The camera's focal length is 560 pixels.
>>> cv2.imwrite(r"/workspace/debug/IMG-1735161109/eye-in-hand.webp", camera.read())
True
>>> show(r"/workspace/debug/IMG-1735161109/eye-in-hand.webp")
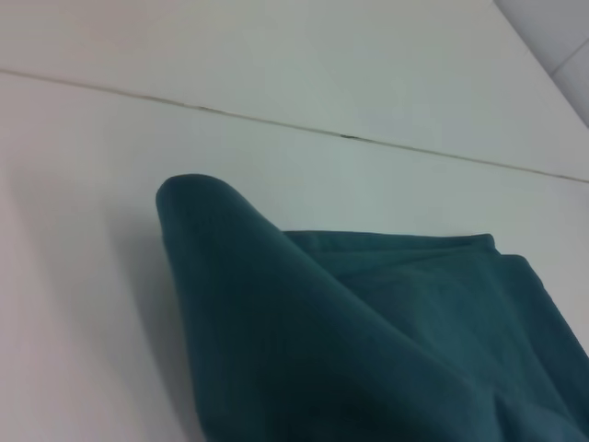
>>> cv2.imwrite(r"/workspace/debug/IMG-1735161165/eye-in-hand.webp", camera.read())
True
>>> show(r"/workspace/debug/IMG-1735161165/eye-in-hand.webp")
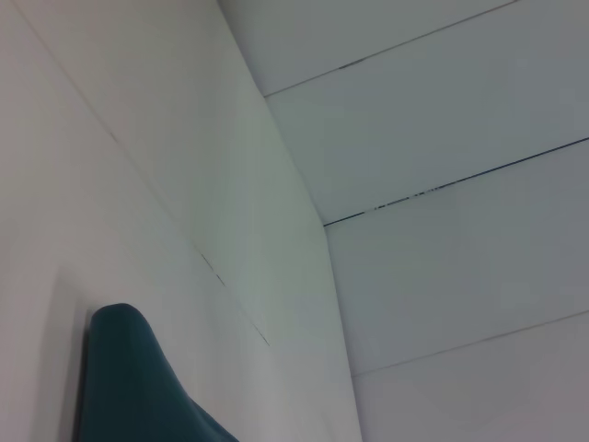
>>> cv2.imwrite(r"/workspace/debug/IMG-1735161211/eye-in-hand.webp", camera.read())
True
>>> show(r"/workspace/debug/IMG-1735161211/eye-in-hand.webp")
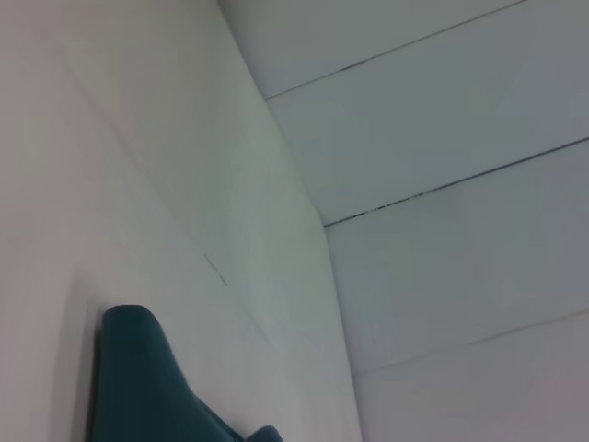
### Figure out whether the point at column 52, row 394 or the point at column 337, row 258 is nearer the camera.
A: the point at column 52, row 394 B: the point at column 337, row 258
A

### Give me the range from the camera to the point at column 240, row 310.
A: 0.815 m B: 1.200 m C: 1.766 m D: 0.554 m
D

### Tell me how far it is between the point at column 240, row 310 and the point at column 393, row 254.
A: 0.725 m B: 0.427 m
A

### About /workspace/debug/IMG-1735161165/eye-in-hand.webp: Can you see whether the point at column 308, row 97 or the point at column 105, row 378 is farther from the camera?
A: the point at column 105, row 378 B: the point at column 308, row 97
B

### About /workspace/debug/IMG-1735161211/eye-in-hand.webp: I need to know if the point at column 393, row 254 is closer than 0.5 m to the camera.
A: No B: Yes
A

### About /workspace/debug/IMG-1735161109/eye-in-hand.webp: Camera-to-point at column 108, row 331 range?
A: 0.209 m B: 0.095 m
A

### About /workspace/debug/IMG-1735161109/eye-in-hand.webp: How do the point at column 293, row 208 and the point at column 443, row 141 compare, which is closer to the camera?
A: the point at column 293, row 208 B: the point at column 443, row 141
A

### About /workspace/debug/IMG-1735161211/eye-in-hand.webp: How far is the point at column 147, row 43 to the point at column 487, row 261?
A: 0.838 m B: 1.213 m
A

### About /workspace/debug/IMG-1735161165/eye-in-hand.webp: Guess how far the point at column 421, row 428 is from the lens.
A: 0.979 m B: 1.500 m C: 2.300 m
A

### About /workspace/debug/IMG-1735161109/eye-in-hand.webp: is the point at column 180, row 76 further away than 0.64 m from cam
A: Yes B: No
B

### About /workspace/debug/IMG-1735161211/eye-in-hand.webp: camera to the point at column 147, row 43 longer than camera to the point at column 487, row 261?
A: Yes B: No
B

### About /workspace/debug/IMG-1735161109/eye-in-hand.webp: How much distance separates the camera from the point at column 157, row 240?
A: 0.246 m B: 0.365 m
A

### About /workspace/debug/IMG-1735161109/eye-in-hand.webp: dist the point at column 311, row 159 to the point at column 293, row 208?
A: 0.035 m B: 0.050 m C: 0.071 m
B

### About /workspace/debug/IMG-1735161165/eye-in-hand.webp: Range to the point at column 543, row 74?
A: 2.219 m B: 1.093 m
B

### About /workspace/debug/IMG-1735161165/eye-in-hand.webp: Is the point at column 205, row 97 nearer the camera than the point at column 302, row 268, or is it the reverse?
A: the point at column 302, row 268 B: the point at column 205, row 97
B

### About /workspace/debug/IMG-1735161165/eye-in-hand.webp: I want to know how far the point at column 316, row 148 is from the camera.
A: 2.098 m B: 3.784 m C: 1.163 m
C

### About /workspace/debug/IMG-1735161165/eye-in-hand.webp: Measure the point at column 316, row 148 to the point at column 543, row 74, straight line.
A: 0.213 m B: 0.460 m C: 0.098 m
B

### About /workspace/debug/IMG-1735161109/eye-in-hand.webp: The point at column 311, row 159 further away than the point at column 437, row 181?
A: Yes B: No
B

